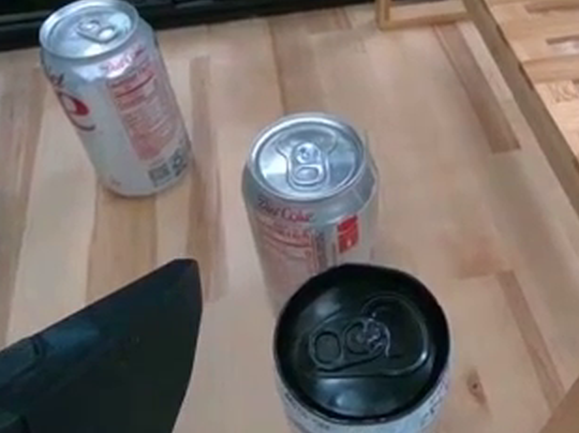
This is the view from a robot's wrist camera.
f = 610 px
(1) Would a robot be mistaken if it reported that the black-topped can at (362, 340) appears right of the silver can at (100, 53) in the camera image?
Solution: No.
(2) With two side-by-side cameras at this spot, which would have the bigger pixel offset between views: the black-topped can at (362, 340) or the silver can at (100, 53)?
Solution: The black-topped can.
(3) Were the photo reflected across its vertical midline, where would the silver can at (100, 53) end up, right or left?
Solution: Right.
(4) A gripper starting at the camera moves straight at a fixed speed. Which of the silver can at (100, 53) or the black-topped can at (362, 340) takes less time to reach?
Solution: The black-topped can.
